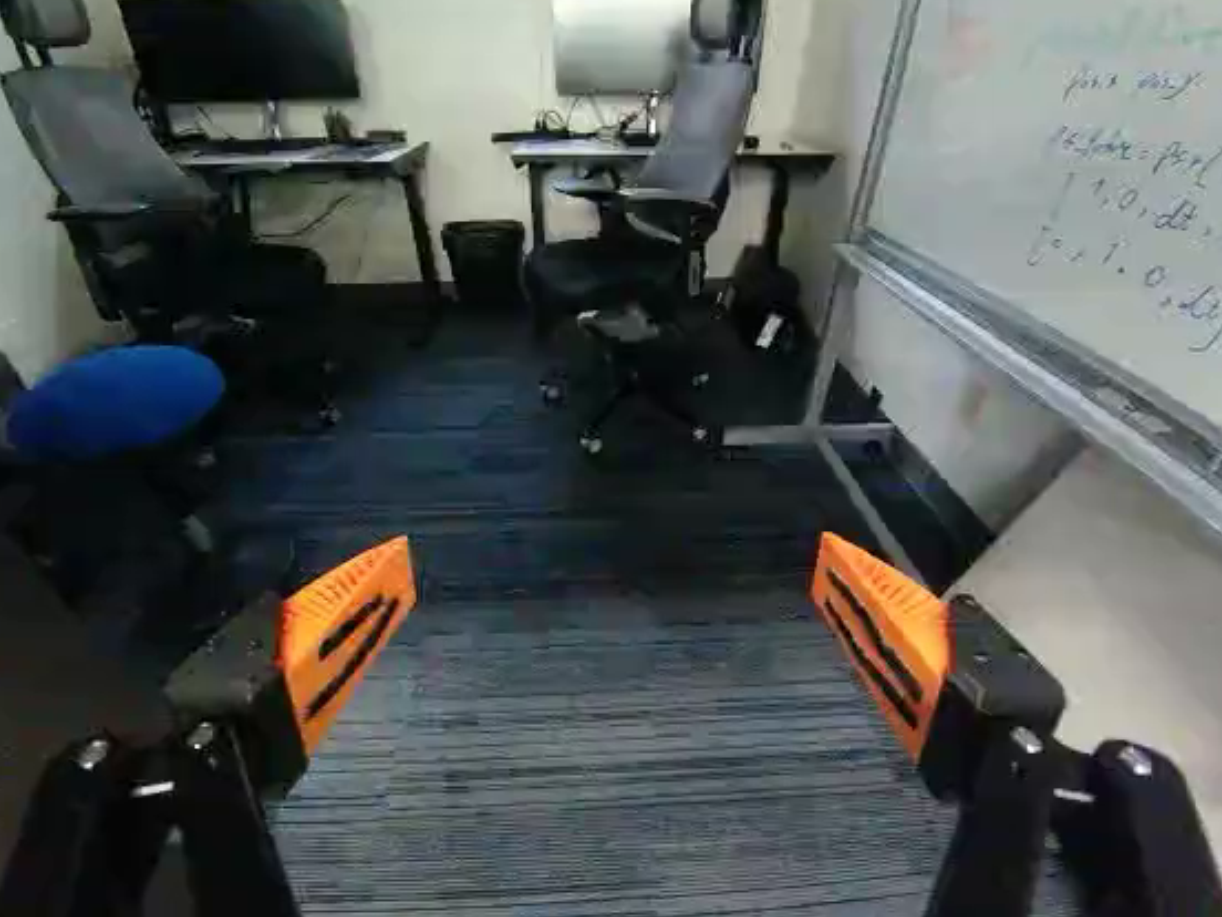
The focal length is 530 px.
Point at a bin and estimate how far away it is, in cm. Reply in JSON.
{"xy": [481, 262], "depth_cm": 248.5}
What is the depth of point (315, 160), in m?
1.905
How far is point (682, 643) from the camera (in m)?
1.148
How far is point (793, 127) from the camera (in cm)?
240.4
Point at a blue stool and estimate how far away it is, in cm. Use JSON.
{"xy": [114, 399], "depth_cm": 85.8}
